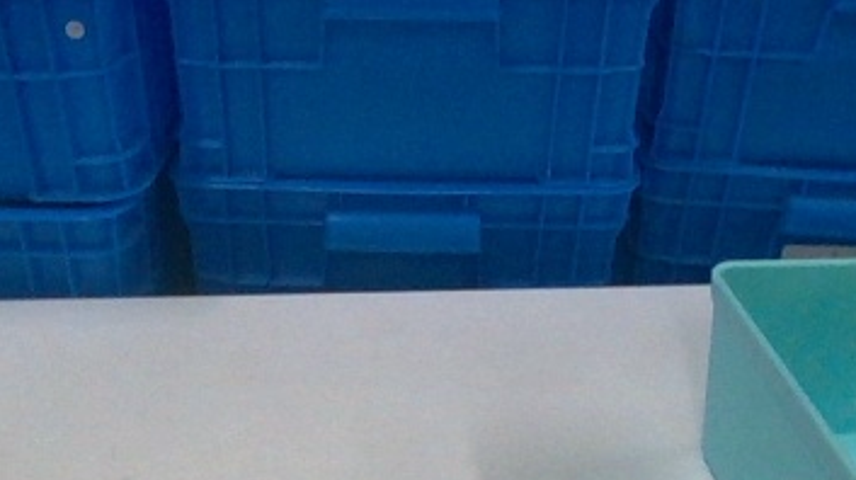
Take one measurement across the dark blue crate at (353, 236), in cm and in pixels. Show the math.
Real span ≈ 29.1 cm
Edges: (192, 235), (614, 239)
Span in the image = √((614 - 192)² + (239 - 235)²) = 422 px
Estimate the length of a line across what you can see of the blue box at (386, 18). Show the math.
Real span ≈ 29.1 cm
Edges: (173, 18), (648, 18)
Span in the image = 648 - 173 = 475 px
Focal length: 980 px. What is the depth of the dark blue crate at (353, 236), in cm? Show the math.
Distance = focal length · real span / span in the image = 980 · 29.1 / 422 = 67.6 cm
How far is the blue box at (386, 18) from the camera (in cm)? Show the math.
Distance = focal length · real span / span in the image = 980 · 29.1 / 475 = 60.0 cm
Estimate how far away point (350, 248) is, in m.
0.66
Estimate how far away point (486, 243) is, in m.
0.67
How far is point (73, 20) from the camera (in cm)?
55.1
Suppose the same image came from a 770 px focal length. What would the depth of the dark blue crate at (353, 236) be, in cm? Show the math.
Distance = focal length · real span / span in the image = 770 · 29.1 / 422 = 53.1 cm
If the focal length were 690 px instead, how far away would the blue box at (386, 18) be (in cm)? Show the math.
Distance = focal length · real span / span in the image = 690 · 29.1 / 475 = 42.3 cm
